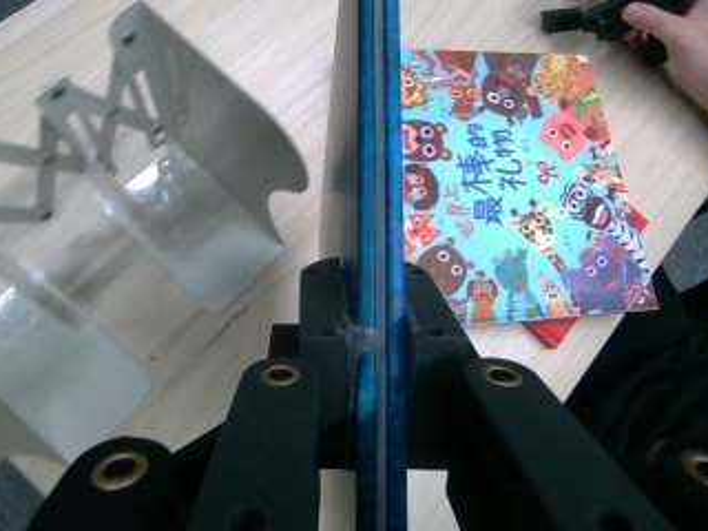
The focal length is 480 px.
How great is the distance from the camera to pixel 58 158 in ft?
0.987

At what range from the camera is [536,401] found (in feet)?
0.224

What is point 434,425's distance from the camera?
0.081 metres

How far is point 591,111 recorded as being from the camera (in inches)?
19.39

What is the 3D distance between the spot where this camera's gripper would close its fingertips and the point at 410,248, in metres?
0.296

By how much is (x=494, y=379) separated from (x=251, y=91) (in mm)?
430

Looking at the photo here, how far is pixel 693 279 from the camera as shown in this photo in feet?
4.297

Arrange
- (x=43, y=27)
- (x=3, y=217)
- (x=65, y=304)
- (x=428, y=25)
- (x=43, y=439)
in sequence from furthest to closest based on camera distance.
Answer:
(x=428, y=25)
(x=43, y=27)
(x=65, y=304)
(x=43, y=439)
(x=3, y=217)

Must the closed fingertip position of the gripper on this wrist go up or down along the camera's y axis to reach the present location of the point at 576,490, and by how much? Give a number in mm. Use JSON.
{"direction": "down", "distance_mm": 17}

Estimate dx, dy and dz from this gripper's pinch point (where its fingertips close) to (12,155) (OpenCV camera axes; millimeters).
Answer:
(-203, -71, 152)

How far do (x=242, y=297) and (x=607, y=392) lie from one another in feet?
1.328

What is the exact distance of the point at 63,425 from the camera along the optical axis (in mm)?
340

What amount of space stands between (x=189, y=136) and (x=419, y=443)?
351 millimetres

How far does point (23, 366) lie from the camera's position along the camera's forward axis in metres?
0.343

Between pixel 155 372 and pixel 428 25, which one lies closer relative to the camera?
pixel 155 372

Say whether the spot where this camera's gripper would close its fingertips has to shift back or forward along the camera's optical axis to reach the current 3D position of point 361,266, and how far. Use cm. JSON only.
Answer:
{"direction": "back", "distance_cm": 2.8}

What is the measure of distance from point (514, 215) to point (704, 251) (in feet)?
3.976

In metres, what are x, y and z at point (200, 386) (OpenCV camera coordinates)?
(-0.122, 0.096, 0.372)

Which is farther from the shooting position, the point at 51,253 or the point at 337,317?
the point at 51,253

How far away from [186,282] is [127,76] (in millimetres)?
164

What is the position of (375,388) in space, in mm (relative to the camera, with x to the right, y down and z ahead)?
(3, 20, 80)

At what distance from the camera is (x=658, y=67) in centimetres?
57.1

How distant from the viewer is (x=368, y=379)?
0.264ft

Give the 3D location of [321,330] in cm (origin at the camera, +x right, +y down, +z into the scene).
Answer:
(-0.6, 1.1, 8.3)

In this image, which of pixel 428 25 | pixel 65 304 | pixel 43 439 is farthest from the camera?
pixel 428 25

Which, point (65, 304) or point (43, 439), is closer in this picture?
point (43, 439)

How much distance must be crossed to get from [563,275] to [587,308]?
1.36 inches
